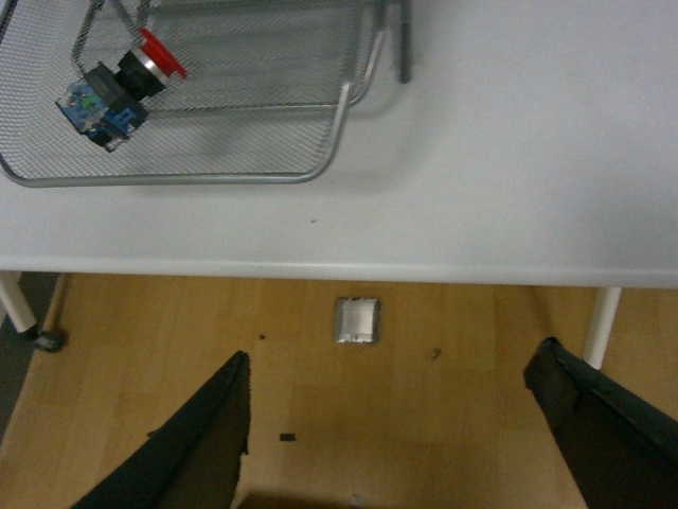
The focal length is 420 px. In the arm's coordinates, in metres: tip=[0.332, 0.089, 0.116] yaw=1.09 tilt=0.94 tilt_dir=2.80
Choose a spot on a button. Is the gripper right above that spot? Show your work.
Button: at (116, 90)
Going straight down, the gripper lands at: (418, 432)
Error right in the image ≈ -0.175 m
Error up in the image ≈ 0.190 m
Image right, in the arm's axes = (cos(yaw), sin(yaw)) = (cos(1.09), sin(1.09)) = (0.462, 0.887)
Image up, in the arm's axes = (-sin(yaw), cos(yaw)) = (-0.887, 0.462)
Move = error right × image right + error up × image up = -0.175 × (0.462, 0.887) + 0.190 × (-0.887, 0.462) = (-0.249, -0.067) m
Goal = tip + move = (0.332, 0.089) + (-0.249, -0.067) = (0.083, 0.022) m
Distance to move = √((-0.249)² + (-0.067)²) = 0.258 m
Lined up (within 0.02 m)? 0.258 ≥ 0.02, so no
